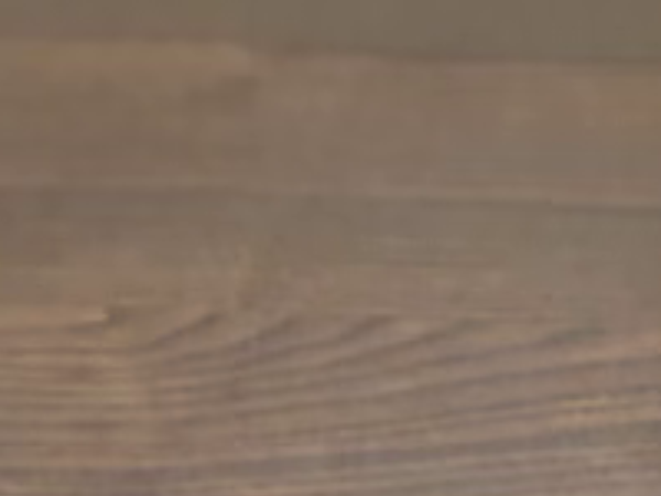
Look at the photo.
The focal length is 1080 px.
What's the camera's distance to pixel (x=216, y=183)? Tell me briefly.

0.486 m from the camera.

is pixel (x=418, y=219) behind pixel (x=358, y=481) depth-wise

Yes

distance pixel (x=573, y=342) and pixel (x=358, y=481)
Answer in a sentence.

It's about 0.106 m.

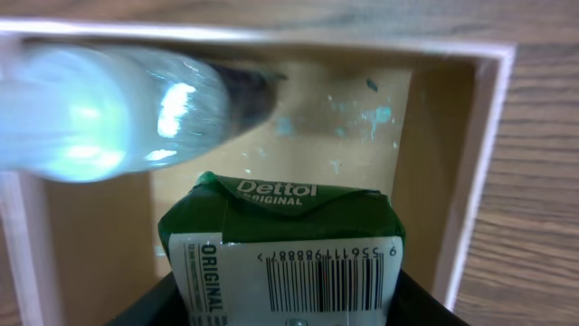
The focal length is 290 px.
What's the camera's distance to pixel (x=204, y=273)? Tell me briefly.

0.067 m from the camera.

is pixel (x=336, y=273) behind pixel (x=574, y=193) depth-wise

No

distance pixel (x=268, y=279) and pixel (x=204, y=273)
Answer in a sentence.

It's about 0.015 m.

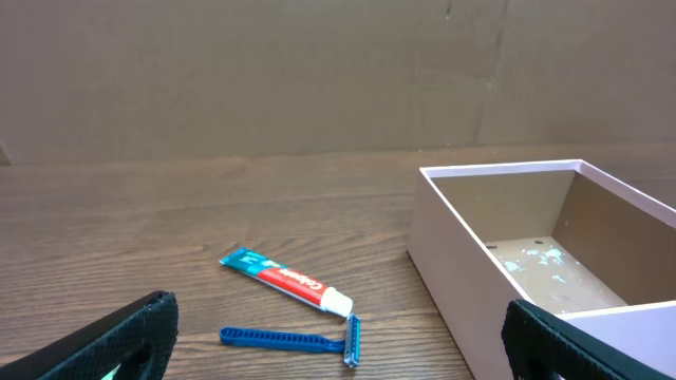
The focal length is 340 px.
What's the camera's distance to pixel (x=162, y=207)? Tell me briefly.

0.455 m from the camera.

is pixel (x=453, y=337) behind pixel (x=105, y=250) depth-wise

No

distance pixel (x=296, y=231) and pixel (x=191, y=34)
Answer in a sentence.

It's about 0.334 m.

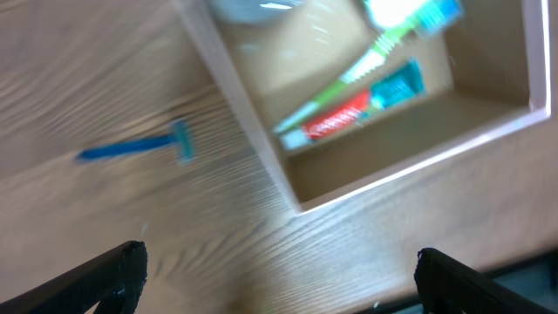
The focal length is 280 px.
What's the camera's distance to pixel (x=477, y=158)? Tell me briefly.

0.316 m from the camera.

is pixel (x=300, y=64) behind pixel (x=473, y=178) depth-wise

No

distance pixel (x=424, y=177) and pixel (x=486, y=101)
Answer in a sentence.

It's about 0.115 m.

